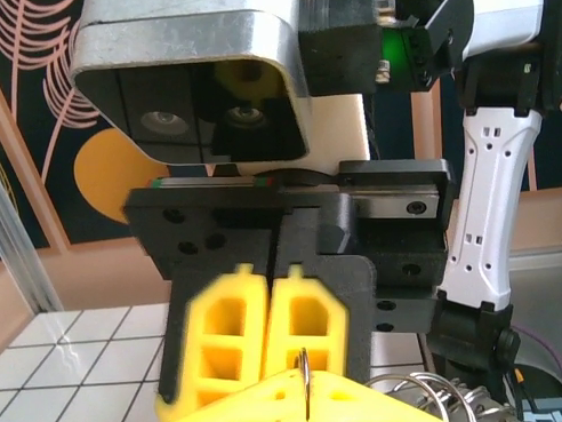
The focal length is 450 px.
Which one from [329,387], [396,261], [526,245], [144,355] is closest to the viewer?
[329,387]

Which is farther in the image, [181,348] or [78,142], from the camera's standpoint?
[78,142]

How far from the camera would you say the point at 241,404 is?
7.5cm

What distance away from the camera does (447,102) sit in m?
0.670

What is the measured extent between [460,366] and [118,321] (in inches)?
23.24

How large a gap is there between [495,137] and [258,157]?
373 millimetres

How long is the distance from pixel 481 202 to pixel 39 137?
2.381 ft

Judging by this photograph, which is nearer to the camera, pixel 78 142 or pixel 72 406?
pixel 72 406

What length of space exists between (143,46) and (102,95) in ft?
0.061

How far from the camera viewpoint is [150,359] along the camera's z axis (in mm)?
696

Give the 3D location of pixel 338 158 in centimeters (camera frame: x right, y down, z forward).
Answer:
(1.8, -1.7, 14.5)

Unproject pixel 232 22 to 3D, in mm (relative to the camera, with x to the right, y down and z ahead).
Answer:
(-9, -34, 82)

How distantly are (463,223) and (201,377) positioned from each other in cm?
39.5

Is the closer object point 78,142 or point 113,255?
point 78,142

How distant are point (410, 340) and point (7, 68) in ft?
2.502

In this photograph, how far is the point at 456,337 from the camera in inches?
17.64

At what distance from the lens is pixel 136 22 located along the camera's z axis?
0.089 metres

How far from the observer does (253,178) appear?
146mm

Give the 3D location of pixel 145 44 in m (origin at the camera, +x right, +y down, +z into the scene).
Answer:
(-0.025, -0.031, 0.086)

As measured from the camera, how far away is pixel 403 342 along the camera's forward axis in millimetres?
624

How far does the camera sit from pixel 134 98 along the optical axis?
99 mm

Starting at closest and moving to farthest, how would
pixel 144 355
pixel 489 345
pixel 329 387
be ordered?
1. pixel 329 387
2. pixel 489 345
3. pixel 144 355

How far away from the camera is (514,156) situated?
0.423 meters
